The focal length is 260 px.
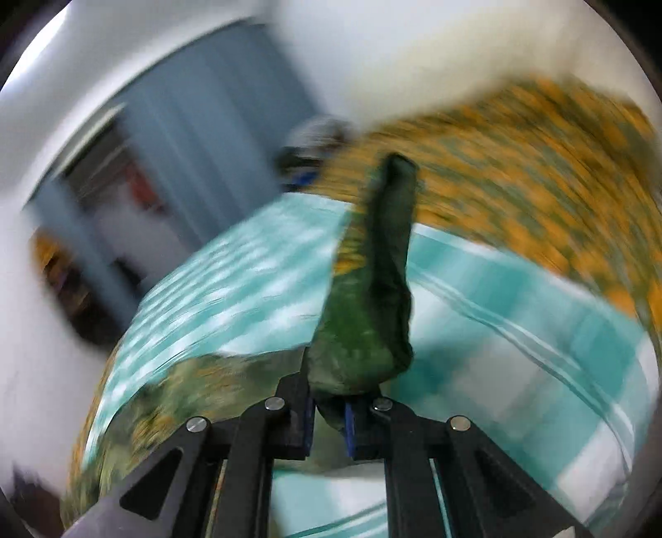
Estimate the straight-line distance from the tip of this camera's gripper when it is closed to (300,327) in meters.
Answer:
0.358

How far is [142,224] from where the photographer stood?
275.2 cm

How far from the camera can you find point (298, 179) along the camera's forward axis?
7.924 feet

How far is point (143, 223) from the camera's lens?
2753mm

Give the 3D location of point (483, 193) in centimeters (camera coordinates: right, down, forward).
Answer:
(32.9, -19.4, 43.9)

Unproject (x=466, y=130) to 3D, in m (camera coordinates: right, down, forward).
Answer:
(0.438, -0.484, 0.601)

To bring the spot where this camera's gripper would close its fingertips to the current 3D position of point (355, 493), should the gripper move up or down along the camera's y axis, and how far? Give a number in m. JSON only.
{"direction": "down", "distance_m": 0.169}

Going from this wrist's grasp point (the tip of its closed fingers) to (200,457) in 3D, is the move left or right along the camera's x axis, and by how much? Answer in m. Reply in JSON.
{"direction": "left", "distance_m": 0.038}

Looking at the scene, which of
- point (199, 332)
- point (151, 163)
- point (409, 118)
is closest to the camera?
point (199, 332)

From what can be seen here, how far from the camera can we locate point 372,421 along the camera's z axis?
0.075 meters

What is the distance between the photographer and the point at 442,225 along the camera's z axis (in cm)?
46.6

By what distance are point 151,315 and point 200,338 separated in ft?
2.407

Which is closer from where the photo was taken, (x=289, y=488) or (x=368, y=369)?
(x=368, y=369)

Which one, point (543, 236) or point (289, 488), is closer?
point (289, 488)

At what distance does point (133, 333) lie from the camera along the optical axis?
1.041m

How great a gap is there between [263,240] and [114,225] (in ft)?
10.366

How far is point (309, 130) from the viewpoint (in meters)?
2.207

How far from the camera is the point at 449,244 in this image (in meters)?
0.411

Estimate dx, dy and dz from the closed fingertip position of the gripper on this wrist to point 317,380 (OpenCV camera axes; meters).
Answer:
(-0.005, -0.003, -0.044)

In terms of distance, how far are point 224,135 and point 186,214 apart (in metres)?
0.953

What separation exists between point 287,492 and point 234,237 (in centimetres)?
145.4

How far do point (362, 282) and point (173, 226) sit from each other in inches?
141.17

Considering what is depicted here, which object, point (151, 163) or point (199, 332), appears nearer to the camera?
point (199, 332)

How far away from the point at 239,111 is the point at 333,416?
9.361 feet

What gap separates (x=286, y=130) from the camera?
2318 millimetres

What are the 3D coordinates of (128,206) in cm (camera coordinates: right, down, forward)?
(-274.8, -108.4, 257.1)

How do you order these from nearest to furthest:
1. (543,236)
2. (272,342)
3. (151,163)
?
1. (543,236)
2. (272,342)
3. (151,163)
